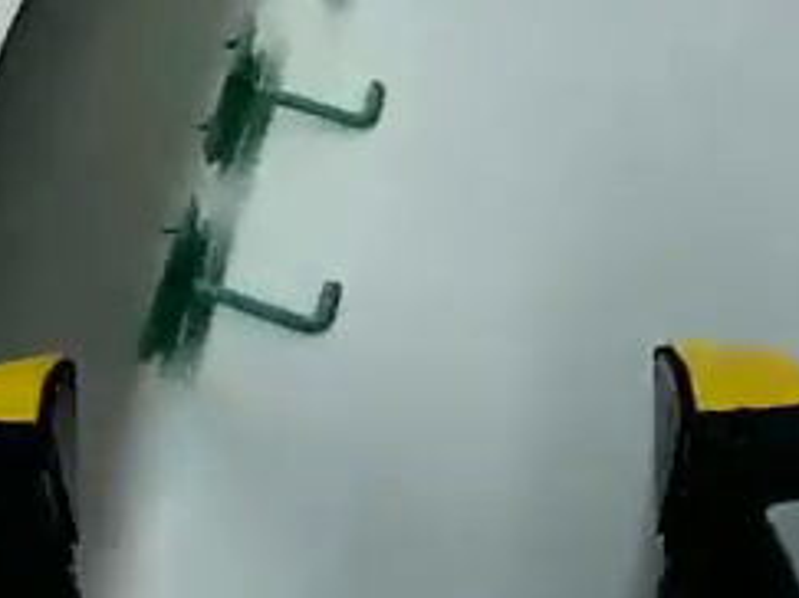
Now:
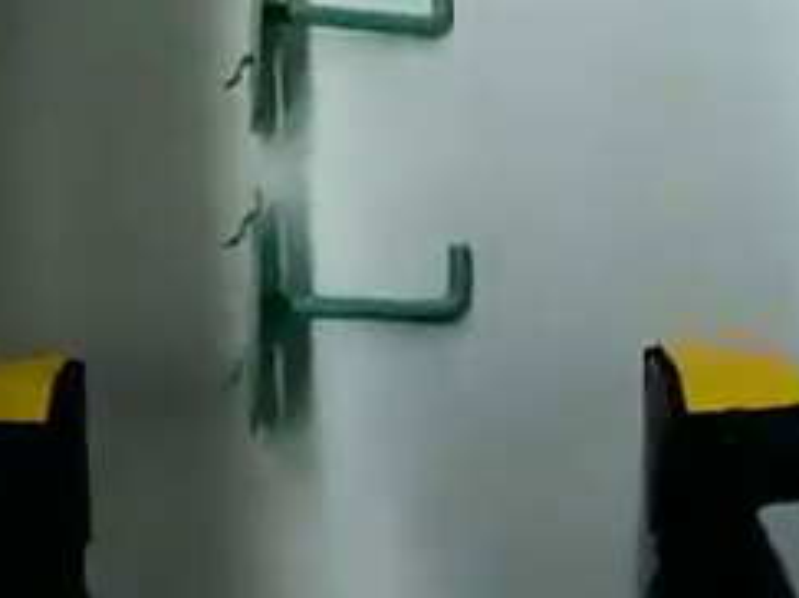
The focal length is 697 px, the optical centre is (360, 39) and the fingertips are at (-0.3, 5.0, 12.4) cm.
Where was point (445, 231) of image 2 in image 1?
[327, 268]
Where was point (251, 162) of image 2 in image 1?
[200, 182]
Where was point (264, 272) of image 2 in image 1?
[177, 256]
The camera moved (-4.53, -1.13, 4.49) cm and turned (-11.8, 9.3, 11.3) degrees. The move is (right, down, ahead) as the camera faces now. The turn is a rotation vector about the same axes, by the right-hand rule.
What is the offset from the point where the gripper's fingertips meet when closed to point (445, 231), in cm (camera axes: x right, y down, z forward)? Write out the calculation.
In image 1: (327, 268)
Lens distortion: small
With the camera's turn undone = (327, 268) rotated by (11.8, -9.3, -11.3) degrees = (247, 133)
Parallax in x = 247 − 445 = -198 px
Pixels from centre = 247 − 360 = -113 px
Depth = (focal length × move right − pixels from centre × move ahead) / parallax = (697 × (-4.53) − (-113) × 4.49) / (-198) = (-3157.41 − (-507.37)) / (-198) = -2650.04 / (-198) = 13.4 cm
Right of the camera = (x − centre x) × depth / focal length = (445 − 360) × 13.4 / 697 = 1.6 cm
Down from the camera = (y − centre y) × depth / focal length = (231 − 39) × 13.4 / 697 = 3.7 cm
From the fingertips = (right, down, depth) − fingertips = (1.6, 3.7, 13.4) − (-0.3, 5.0, 12.4) = (1.9, -1.3, 1.0) cm
Between the fingers? maybe
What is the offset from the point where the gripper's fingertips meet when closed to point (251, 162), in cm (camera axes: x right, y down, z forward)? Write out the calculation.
In image 1: (200, 182)
Lens distortion: small
With the camera's turn undone = (200, 182) rotated by (11.8, -9.3, -11.3) degrees = (100, 81)
Parallax in x = 100 − 251 = -151 px
Pixels from centre = 100 − 360 = -260 px
Depth = (focal length × move right − pixels from centre × move ahead) / parallax = (697 × (-4.53) − (-260) × 4.49) / (-151) = (-3157.41 − (-1167.4)) / (-151) = -1990.01 / (-151) = 13.2 cm
Right of the camera = (x − centre x) × depth / focal length = (251 − 360) × 13.2 / 697 = -2.1 cm
Down from the camera = (y − centre y) × depth / focal length = (162 − 39) × 13.2 / 697 = 2.3 cm
From the fingertips = (right, down, depth) − fingertips = (-2.1, 2.3, 13.2) − (-0.3, 5.0, 12.4) = (-1.8, -2.7, 0.8) cm
Between the fingers? no
